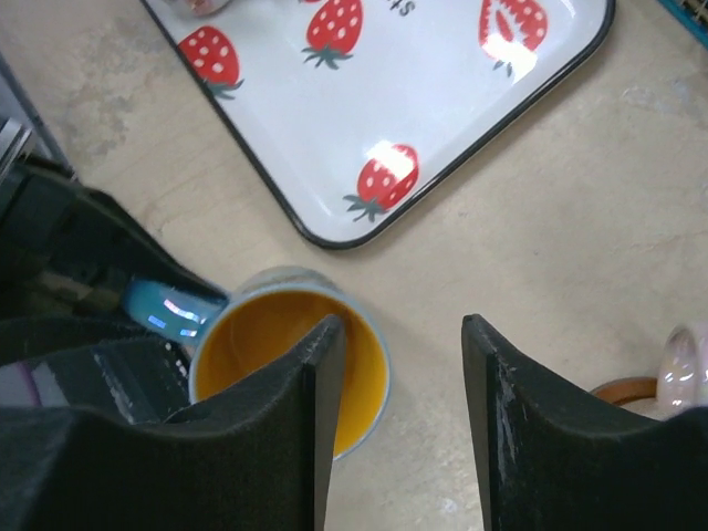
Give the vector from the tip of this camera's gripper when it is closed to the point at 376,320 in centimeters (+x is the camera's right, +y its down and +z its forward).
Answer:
(0.1, 2.2, 19.6)

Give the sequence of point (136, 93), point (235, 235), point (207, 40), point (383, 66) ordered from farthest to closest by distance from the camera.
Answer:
point (136, 93)
point (207, 40)
point (235, 235)
point (383, 66)

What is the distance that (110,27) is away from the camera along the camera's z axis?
1.575ft

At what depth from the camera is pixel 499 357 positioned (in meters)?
0.101

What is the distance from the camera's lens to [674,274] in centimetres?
27.1

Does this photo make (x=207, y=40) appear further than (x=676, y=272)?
Yes

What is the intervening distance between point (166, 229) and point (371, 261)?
0.189m

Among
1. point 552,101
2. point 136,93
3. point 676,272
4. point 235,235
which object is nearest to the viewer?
point 676,272

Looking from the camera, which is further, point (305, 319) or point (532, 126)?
point (532, 126)

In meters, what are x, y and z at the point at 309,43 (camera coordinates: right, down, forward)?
(-0.034, -0.175, 0.388)

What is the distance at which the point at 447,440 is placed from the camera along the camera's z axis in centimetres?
31.6

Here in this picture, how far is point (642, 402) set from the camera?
26.2cm

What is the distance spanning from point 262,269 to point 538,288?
0.208m

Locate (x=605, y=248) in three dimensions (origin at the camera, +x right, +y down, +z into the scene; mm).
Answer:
(159, -11, 288)

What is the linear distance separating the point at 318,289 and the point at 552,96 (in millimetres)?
218

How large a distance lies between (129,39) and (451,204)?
1.141ft

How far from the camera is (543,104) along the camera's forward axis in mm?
313

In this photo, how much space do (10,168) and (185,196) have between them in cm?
27.0

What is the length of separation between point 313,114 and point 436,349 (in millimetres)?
202

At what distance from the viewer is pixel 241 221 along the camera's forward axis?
39.8 cm

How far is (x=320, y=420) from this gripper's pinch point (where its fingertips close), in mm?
49

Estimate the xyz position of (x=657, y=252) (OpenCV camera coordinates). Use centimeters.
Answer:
(18.7, -0.8, 27.6)

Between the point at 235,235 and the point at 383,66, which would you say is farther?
the point at 235,235

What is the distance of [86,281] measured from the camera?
0.724 ft

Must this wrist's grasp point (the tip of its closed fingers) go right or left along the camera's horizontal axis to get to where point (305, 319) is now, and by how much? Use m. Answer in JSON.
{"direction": "left", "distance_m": 0.039}

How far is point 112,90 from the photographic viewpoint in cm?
47.0

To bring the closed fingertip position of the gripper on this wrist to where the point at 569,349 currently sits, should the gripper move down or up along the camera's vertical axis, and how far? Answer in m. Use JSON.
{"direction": "down", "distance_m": 0.035}
